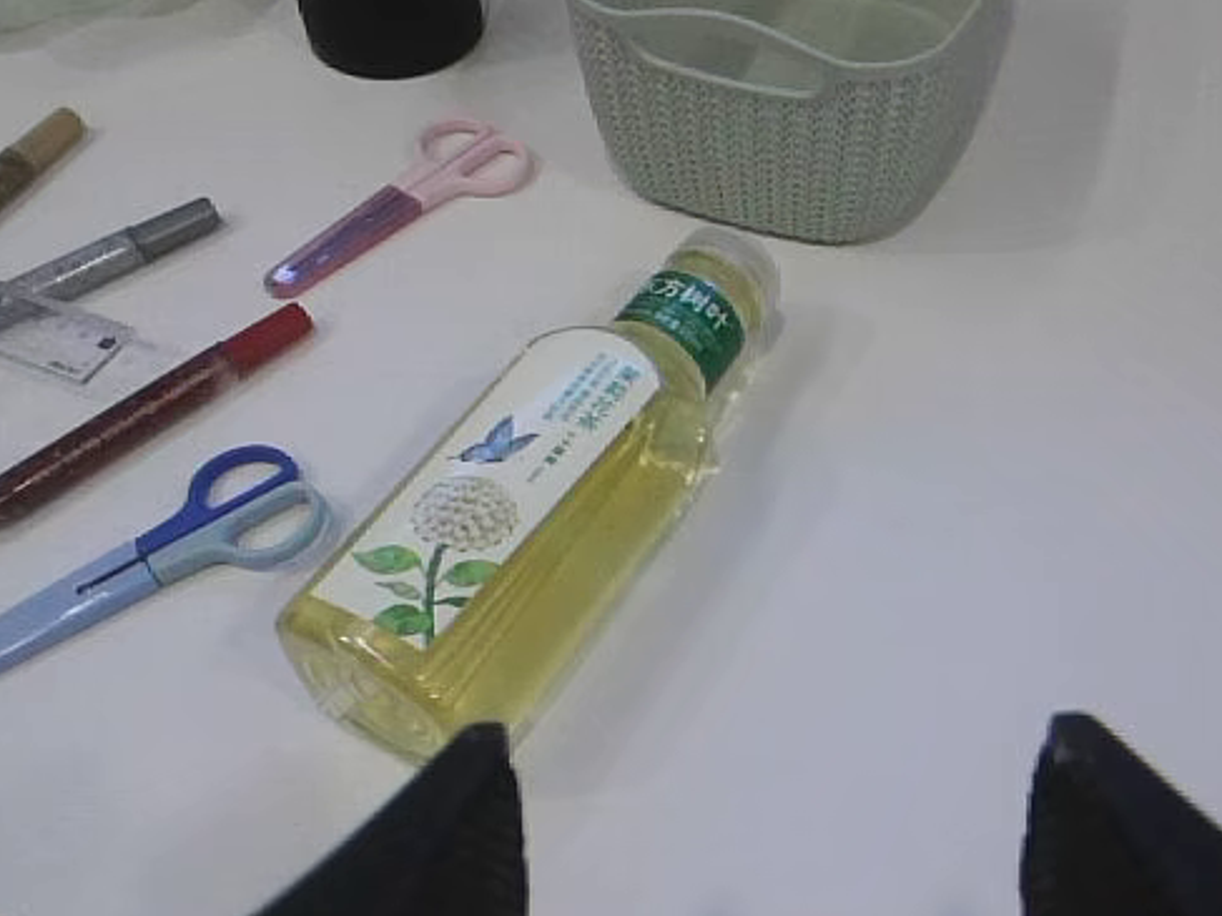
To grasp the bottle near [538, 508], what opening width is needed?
7.1 centimeters
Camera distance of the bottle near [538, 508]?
33.8 centimeters
